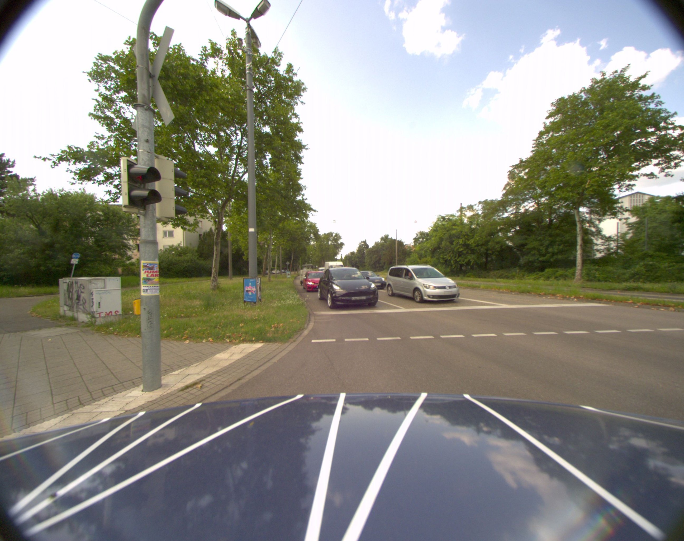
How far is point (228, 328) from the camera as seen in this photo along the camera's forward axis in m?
6.37

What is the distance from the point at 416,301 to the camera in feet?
33.3

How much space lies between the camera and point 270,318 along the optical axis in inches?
286

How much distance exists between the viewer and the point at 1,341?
20.5 ft

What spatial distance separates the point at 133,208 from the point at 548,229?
30.7m

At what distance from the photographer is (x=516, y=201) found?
2328cm

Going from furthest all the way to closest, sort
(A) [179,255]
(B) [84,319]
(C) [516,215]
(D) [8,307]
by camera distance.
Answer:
(A) [179,255] > (C) [516,215] > (D) [8,307] > (B) [84,319]

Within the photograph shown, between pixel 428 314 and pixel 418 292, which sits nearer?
pixel 428 314

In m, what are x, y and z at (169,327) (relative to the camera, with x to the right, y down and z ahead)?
(-4.55, 1.43, 6.26)

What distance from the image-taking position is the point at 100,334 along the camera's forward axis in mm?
6460

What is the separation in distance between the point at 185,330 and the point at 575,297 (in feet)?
46.6

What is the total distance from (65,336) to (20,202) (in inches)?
761

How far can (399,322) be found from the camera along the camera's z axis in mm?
7261

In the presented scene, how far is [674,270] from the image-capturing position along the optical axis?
17.0 meters

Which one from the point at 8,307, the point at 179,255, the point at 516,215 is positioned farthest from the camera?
the point at 179,255

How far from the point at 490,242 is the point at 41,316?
35.3 m

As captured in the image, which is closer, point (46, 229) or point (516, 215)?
point (46, 229)

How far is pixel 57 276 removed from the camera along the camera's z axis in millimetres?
21031

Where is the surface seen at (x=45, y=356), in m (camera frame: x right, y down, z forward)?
(-6.29, 1.75, 5.07)

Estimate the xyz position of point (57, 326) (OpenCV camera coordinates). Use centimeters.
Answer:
(-898, 168, 756)

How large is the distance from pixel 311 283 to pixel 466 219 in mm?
23214

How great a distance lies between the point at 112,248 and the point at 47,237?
384 cm

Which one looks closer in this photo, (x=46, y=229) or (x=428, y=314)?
(x=428, y=314)
